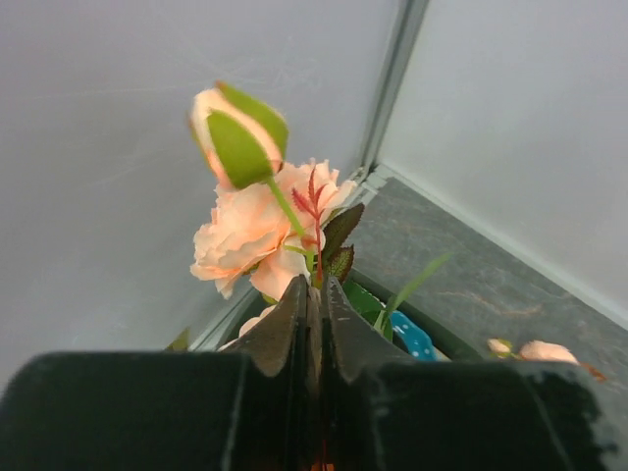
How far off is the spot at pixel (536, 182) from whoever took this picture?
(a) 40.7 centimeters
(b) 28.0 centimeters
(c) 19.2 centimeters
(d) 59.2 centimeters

d

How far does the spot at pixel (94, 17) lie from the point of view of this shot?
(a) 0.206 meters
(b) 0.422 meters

a

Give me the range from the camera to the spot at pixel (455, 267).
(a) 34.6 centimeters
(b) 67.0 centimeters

b

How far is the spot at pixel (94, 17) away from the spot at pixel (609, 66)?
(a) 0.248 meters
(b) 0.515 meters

b

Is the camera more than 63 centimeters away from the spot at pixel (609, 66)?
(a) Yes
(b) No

b

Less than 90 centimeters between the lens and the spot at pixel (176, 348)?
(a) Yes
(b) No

a

